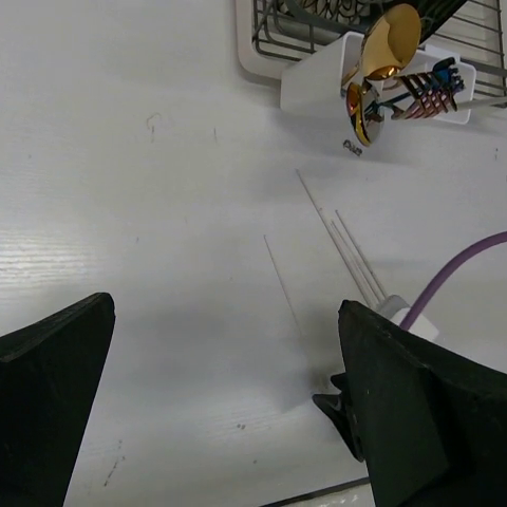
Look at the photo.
What's the spacing between the jaw tips and the spoon at column 390, row 42 in cm?
Answer: 19.9 cm.
